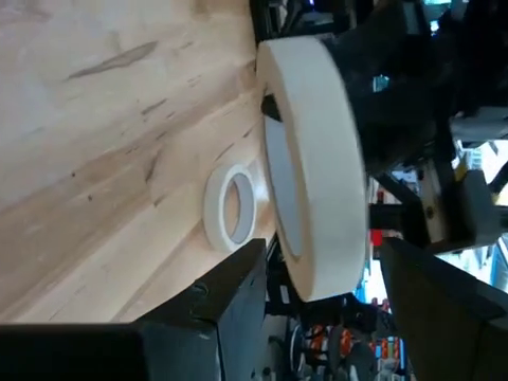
> How far must the fingertips go to be at the white tape roll seen at (315, 167)? (in centimeters)
2.8 cm.
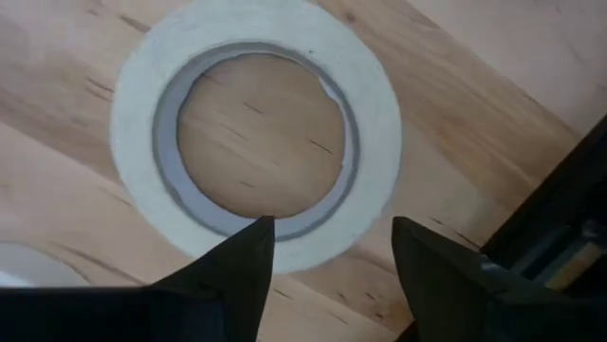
> How far must the fingertips go to be at the white tape roll seen at (218, 29)? (in centimeters)
8.3 cm.
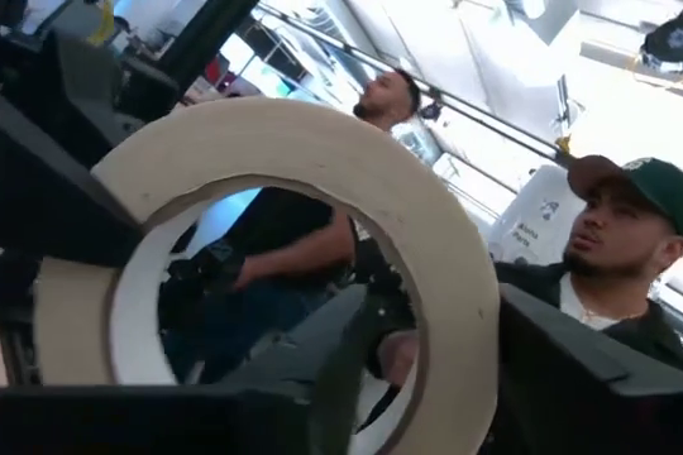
> How far must the fingertips go to be at the white tape roll seen at (230, 145)? (in centimeters)
6.3 cm.
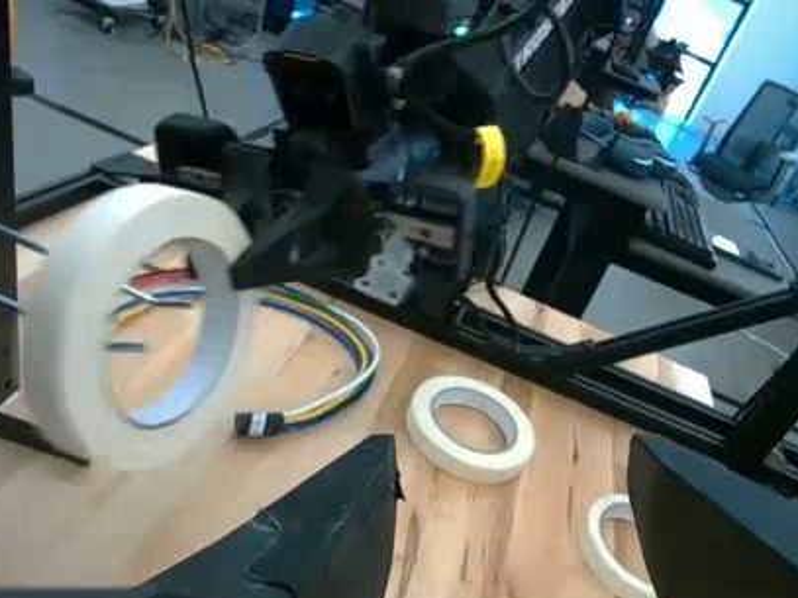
> How far must the fingertips go to be at the white tape roll seen at (149, 216)? (in centimeters)
19.3 cm.
